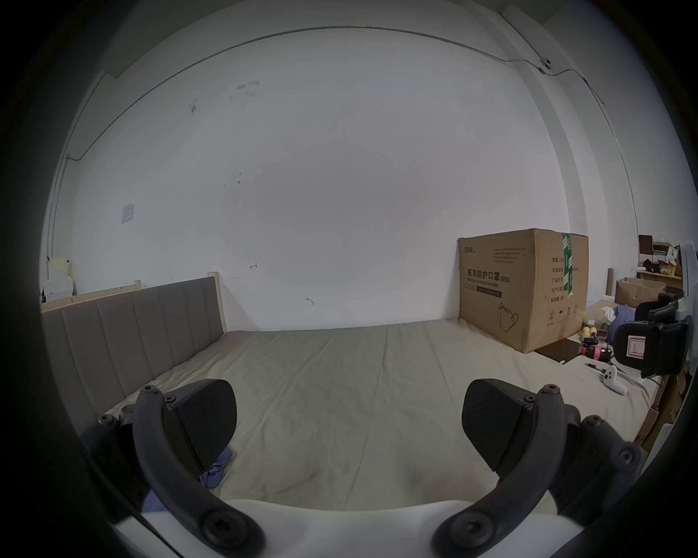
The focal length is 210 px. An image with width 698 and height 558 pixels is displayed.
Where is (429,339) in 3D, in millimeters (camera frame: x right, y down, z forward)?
(371, 277, 889)

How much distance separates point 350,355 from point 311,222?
2.427ft

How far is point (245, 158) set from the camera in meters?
1.058

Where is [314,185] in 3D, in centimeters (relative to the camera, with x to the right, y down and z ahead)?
(-20.1, -54.3, 109.3)

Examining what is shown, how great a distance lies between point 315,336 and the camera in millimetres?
1029

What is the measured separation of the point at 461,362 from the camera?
2.109 feet

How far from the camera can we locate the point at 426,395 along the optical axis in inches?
19.63

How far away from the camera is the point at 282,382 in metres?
0.611

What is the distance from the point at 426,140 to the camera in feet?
3.489

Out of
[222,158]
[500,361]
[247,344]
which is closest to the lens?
[500,361]

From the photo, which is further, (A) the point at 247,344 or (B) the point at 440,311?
(B) the point at 440,311

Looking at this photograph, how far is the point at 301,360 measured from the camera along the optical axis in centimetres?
76.5

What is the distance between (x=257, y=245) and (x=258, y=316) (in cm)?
43.0

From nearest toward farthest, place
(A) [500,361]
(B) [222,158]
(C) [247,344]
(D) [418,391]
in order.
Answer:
1. (D) [418,391]
2. (A) [500,361]
3. (C) [247,344]
4. (B) [222,158]

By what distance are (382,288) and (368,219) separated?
1.312 ft

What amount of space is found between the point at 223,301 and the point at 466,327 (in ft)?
4.716

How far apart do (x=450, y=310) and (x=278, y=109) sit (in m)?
1.756

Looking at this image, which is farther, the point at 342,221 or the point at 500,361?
the point at 342,221

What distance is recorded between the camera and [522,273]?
63.2 cm

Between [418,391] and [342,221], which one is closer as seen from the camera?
[418,391]

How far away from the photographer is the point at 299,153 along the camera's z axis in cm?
106.7

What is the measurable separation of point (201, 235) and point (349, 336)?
112.2 cm

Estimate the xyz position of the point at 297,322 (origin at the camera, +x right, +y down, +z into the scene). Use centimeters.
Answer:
(-30.3, 25.4, 117.2)
